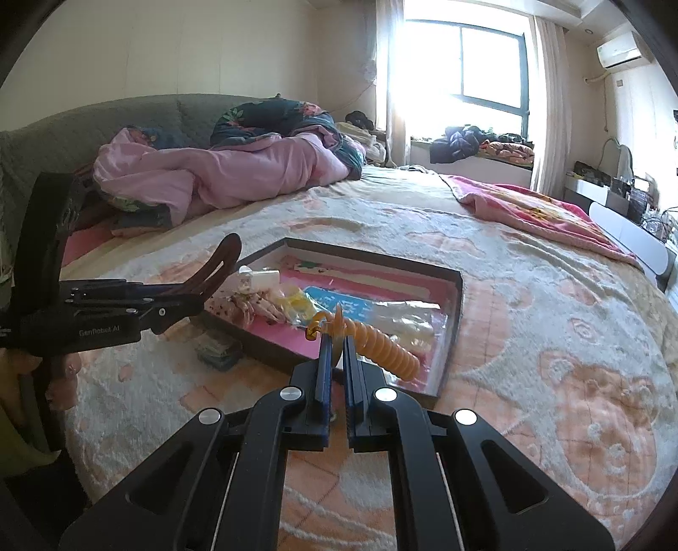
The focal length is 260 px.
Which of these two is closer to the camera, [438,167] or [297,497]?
[297,497]

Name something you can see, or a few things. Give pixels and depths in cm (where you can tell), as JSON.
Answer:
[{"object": "pink quilt", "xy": [220, 169], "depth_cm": 69.9}, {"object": "orange spiral hair tie", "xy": [381, 345]}]

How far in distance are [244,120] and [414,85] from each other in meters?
2.322

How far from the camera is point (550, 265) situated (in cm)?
43.5

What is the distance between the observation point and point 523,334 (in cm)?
26.9

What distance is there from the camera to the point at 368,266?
1.317ft

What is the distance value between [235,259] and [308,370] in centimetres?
13.9

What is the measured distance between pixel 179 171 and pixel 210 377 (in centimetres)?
71.6

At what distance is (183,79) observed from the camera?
43.44 inches

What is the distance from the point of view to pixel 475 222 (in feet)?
2.072

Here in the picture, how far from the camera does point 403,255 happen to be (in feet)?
1.541

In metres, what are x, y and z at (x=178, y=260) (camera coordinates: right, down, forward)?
(-0.321, -0.038, 0.459)

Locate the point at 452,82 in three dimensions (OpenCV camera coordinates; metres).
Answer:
(1.458, -2.452, 2.315)

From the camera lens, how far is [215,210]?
760 mm

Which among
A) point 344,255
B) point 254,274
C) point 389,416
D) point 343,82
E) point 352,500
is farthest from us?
point 343,82

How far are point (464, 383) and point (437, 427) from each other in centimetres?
18.6

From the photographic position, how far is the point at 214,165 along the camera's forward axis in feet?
2.248

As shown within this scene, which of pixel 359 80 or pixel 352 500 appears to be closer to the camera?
pixel 352 500
